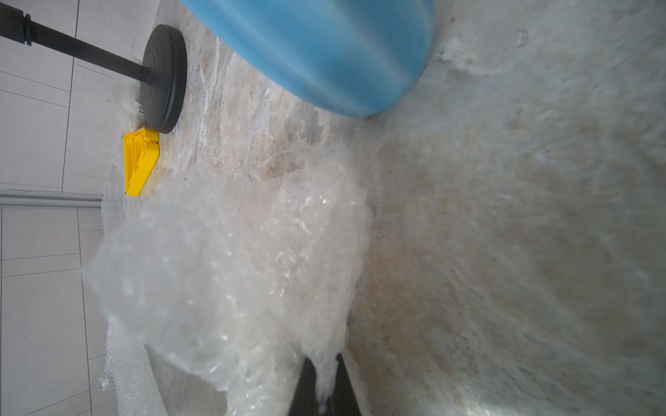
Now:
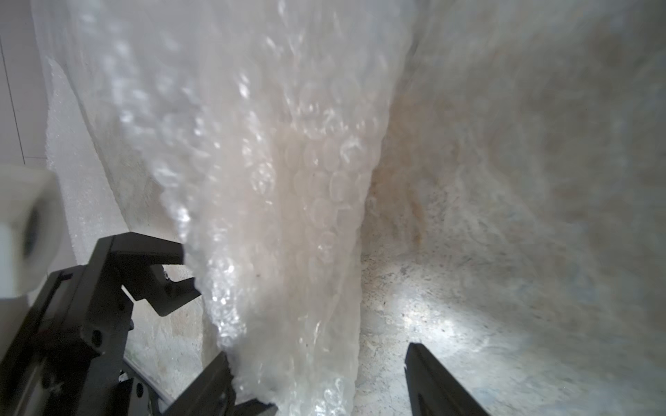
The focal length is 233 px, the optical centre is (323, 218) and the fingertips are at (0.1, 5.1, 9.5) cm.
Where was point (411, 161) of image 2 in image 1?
[414, 309]
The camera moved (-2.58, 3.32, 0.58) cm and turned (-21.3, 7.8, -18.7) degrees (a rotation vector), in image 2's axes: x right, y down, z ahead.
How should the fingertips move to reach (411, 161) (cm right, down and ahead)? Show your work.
Match in image 1: (414, 309)
Lens distortion: small, but non-square pixels can throw off triangulation
Depth by eye ≈ 11.8 cm
Right of the camera ≈ 4.5 cm
Down from the camera ≈ -2.7 cm
Offset = (right, down, depth) - fingertips = (4.5, -2.7, 11.8) - (0.1, 5.1, 9.5) = (4.4, -7.8, 2.3) cm
Is that point where the fingertips would close? no
